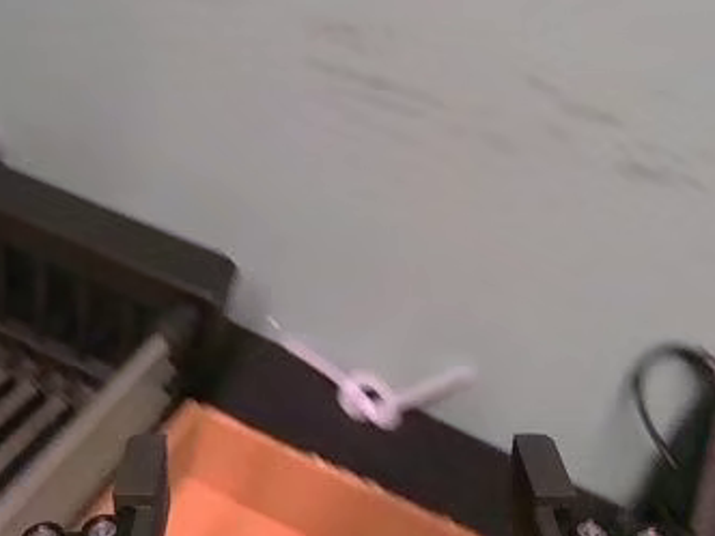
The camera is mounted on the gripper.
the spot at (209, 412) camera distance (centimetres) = 36
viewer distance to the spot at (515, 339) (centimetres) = 40
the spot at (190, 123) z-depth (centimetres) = 43
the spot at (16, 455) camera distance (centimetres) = 35
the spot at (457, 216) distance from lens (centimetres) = 39
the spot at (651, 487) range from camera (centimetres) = 40
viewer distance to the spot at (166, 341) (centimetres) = 33
